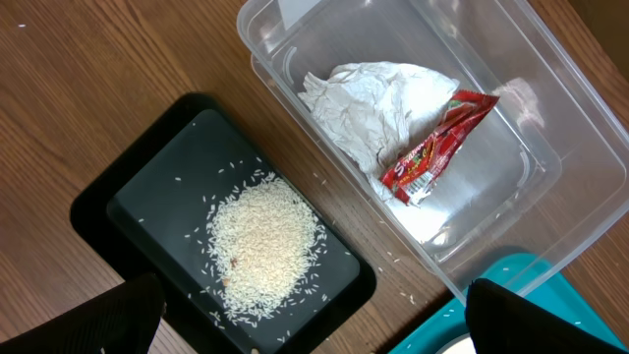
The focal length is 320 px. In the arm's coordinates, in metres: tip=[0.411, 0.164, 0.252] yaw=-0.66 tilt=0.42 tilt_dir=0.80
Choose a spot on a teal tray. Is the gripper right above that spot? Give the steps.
Teal tray: at (555, 296)
Spot straight below the gripper: (303, 201)
Error right in the picture ≈ 0.288 m
Error up in the picture ≈ -0.108 m
Picture right, in the arm's axes = (cos(yaw), sin(yaw)) = (cos(-0.66), sin(-0.66)) = (0.790, -0.613)
Picture up, in the arm's axes = (-sin(yaw), cos(yaw)) = (0.613, 0.790)
Move = error right · picture right + error up · picture up = 0.288 · (0.790, -0.613) + (-0.108) · (0.613, 0.790) = (0.161, -0.262) m
Goal = tip + move = (0.411, 0.164) + (0.161, -0.262) = (0.572, -0.098) m
Length of the move = √(0.161² + (-0.262)²) = 0.308 m
Lined up (within 0.02 m)? 0.308 ≥ 0.02, so no
